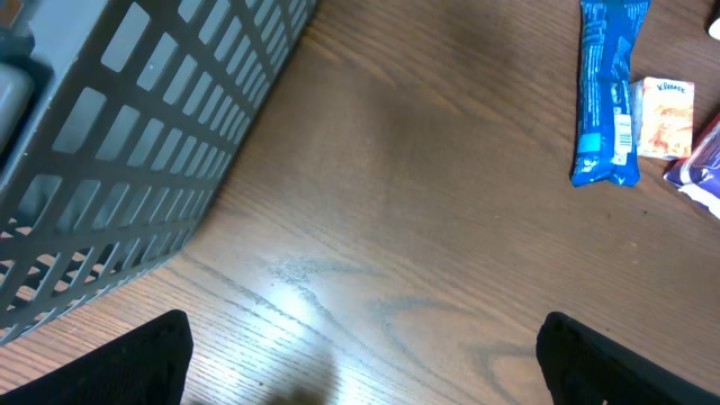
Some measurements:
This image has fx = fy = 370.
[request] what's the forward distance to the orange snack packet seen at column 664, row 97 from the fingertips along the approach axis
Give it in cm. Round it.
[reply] 29 cm
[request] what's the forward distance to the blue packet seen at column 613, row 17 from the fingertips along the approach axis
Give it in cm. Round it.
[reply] 33 cm
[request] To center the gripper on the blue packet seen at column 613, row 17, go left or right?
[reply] Right
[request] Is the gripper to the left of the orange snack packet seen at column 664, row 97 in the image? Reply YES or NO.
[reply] YES
